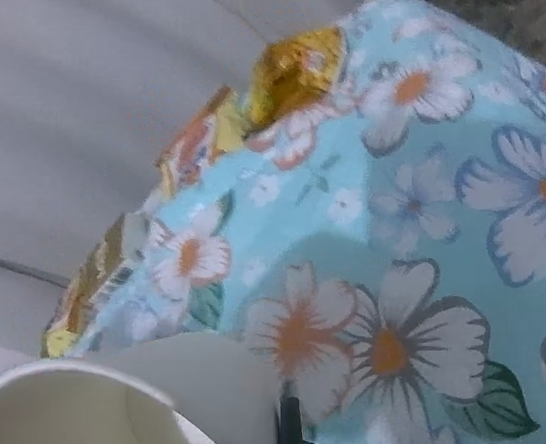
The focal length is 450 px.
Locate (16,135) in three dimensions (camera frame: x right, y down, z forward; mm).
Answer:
(-573, -218, 887)

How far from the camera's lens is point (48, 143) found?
924 mm

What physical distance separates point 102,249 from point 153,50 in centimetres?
63.6

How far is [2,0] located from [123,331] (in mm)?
790

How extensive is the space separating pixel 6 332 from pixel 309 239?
1.187m

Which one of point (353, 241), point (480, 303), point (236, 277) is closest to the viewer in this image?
point (480, 303)

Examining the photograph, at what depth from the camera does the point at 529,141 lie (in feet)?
0.459

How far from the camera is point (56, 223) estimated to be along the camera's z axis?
1.058m

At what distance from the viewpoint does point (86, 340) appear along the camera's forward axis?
14.79 inches

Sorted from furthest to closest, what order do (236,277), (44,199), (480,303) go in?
(44,199) → (236,277) → (480,303)

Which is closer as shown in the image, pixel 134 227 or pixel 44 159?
pixel 134 227

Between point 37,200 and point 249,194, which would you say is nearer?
point 249,194

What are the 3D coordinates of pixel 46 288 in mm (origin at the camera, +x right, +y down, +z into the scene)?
(-686, 176, 1231)

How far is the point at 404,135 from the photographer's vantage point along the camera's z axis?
177 millimetres

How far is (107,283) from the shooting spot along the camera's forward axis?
0.362m

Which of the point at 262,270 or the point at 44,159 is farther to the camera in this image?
the point at 44,159

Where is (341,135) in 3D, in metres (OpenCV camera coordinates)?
(0.031, -0.041, 0.206)

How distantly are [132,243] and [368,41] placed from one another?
230mm

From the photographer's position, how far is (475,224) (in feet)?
0.455

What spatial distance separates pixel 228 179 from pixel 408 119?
0.362 ft

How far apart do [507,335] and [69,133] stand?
3.265ft

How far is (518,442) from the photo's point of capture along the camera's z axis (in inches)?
3.95

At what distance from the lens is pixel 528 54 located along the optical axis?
0.695 meters
